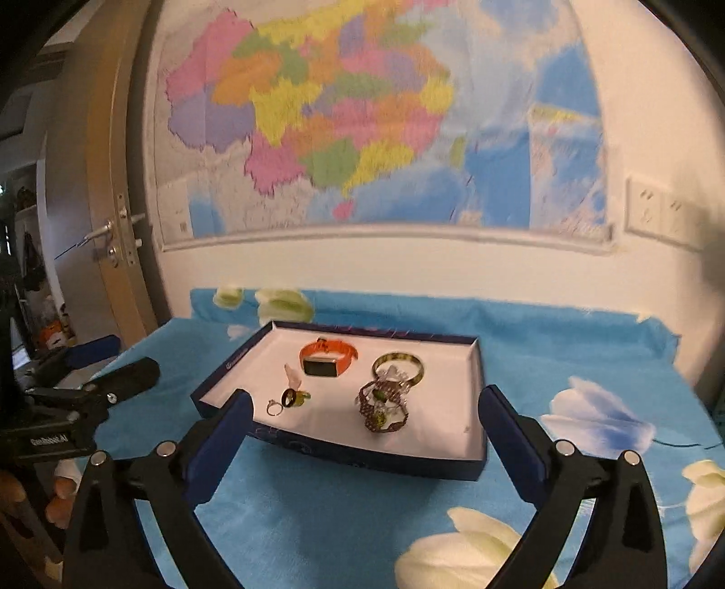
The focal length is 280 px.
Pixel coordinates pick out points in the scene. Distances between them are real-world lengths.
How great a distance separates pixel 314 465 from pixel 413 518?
97 mm

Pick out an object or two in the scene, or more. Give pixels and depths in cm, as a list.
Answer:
- wall (408, 267): 41.1 cm

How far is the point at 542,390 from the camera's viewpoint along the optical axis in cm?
26.5

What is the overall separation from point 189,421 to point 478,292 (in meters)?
0.427

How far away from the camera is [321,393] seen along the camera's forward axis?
0.302 metres

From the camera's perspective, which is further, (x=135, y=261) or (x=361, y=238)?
(x=135, y=261)

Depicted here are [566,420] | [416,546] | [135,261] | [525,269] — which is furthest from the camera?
[135,261]

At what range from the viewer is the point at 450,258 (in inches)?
15.20

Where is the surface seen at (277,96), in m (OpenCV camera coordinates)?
(-0.143, -0.357, 0.336)

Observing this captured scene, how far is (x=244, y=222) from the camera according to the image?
0.459 metres

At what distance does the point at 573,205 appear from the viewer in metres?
0.293

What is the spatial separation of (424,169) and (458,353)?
0.829ft

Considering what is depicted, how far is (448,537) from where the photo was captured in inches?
5.68

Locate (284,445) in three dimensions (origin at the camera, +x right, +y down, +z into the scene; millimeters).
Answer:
(-74, 121, 228)

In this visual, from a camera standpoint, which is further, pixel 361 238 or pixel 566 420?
pixel 361 238

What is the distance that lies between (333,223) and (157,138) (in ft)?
1.734

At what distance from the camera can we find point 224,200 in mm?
450

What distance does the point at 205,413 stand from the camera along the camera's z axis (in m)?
0.257
